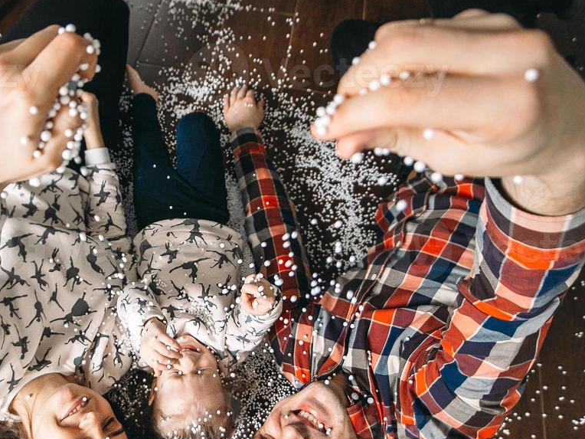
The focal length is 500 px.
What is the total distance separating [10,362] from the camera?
0.93 meters

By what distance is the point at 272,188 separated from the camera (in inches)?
55.0

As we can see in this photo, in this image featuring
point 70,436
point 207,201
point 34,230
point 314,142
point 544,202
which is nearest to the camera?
point 544,202

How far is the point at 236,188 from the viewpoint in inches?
60.5

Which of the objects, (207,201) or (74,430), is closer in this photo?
(74,430)

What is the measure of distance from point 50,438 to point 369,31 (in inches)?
54.9

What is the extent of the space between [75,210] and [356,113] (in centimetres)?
94

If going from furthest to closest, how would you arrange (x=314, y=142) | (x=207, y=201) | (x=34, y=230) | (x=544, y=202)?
(x=314, y=142) → (x=207, y=201) → (x=34, y=230) → (x=544, y=202)

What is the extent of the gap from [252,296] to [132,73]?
90 cm

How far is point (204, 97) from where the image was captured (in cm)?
167

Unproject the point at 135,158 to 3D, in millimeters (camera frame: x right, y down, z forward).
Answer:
(-459, -172, 1442)

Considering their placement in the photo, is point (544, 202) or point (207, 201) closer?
point (544, 202)

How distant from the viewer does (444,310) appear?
113 cm

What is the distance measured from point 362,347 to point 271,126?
81 centimetres

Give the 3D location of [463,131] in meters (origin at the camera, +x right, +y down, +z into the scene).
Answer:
(0.16, -0.08, 0.51)

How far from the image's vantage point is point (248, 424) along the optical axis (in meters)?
1.28

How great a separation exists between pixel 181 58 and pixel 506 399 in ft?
4.61

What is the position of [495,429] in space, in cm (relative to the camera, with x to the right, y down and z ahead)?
(41, 43, 104)

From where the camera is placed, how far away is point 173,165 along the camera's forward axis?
1.53 metres

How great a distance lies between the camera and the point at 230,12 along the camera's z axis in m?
1.85

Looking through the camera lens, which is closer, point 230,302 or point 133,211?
point 230,302

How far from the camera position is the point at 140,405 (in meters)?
1.25

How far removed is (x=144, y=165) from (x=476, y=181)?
874 mm
